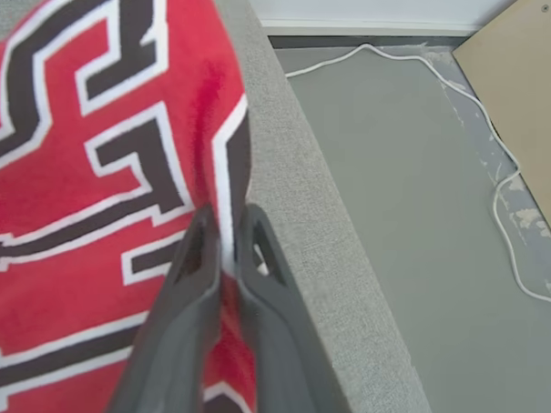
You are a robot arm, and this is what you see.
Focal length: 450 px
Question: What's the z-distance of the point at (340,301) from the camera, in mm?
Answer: 283

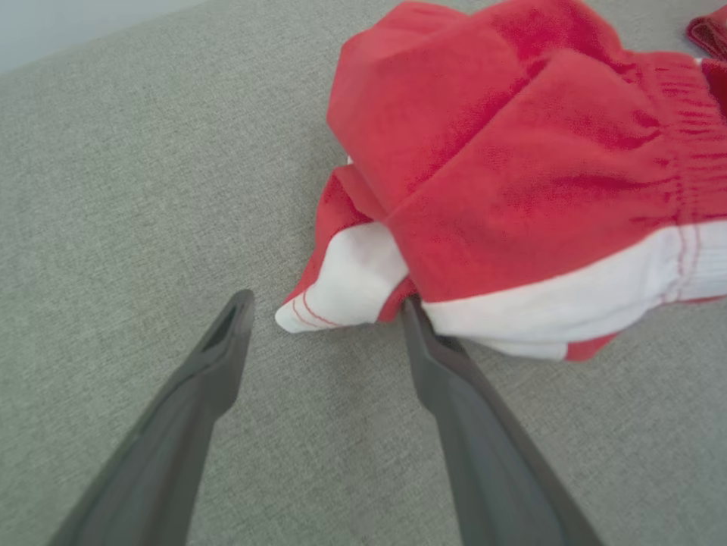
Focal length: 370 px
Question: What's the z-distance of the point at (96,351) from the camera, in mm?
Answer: 132

